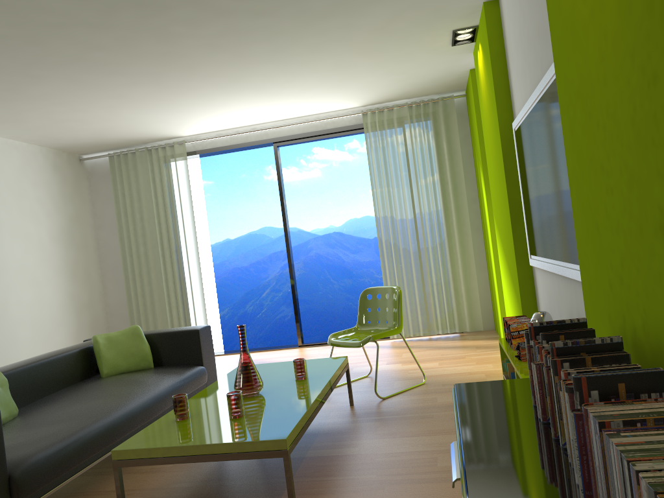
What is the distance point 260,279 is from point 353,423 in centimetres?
940

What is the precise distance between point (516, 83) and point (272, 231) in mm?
9685

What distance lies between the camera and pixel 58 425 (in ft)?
10.0

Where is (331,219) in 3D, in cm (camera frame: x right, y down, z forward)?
(-1, -66, 1290)

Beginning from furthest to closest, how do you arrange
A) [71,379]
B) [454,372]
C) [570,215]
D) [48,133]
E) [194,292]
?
[194,292]
[48,133]
[454,372]
[71,379]
[570,215]

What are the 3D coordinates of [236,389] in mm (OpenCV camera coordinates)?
(-533, 783, 3207)

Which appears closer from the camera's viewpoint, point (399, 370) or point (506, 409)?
point (506, 409)

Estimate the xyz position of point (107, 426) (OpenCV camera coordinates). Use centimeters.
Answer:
(-121, 96, 311)

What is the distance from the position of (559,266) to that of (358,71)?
2920mm

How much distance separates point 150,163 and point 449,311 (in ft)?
12.8

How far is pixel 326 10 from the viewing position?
3.70 meters

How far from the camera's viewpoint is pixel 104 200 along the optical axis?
7.15 metres

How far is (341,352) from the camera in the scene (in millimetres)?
6128

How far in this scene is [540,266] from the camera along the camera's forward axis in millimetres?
3362

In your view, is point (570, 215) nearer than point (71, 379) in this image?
Yes

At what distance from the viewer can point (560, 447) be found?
1.35 m

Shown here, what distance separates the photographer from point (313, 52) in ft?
14.6

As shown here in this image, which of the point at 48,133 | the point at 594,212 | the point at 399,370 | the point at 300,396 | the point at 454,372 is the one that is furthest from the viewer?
the point at 48,133

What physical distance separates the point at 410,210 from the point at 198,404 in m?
3.75

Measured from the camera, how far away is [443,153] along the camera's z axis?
6.29 metres

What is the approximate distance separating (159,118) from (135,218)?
162 cm

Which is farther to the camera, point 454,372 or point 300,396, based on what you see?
point 454,372

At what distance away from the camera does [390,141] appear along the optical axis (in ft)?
20.8
